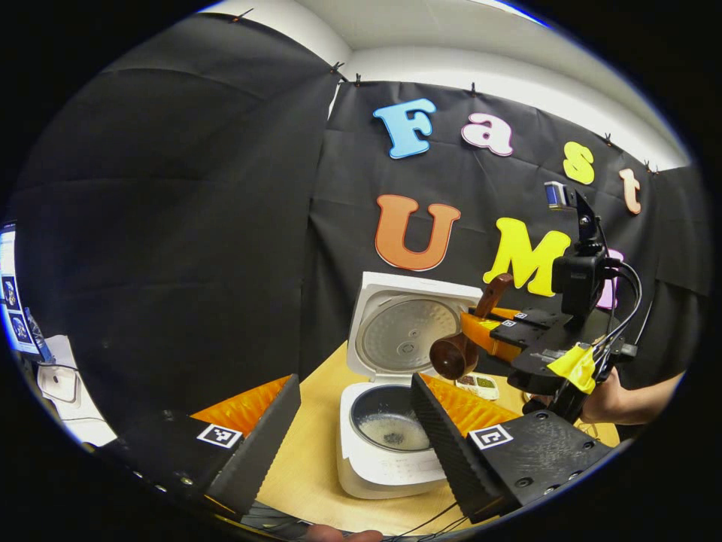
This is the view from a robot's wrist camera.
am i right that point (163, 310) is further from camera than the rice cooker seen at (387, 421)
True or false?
true
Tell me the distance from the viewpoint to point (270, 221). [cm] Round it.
74 cm
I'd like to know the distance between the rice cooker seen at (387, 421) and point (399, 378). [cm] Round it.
12 cm
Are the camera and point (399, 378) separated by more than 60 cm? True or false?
false
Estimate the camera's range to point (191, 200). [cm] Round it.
50 cm
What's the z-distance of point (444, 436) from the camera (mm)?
80 mm
